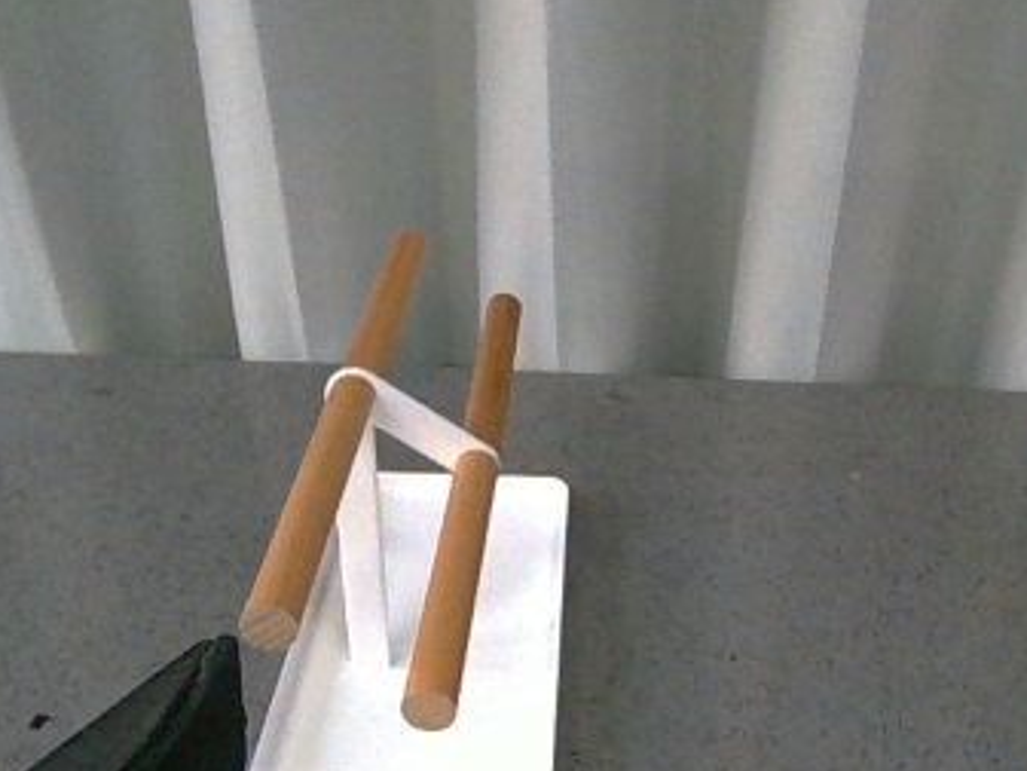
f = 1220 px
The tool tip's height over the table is 27 cm.
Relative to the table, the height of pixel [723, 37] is 19 cm.
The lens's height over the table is 35 cm.
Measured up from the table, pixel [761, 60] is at 18 cm.
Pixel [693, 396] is 0 cm above the table.
